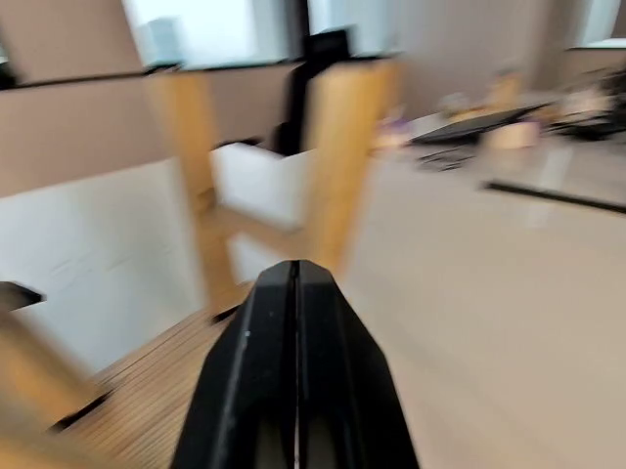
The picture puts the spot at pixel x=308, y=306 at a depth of 2.8in.
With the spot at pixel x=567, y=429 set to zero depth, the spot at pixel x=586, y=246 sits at 7.1in.
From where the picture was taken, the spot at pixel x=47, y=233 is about 19.6in away.
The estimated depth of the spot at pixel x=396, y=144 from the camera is 32.5in.
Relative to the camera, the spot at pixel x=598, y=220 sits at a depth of 17.3in.
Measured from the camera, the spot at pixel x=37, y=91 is 40.1in away.
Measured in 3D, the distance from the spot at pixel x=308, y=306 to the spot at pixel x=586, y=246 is 19.0in.
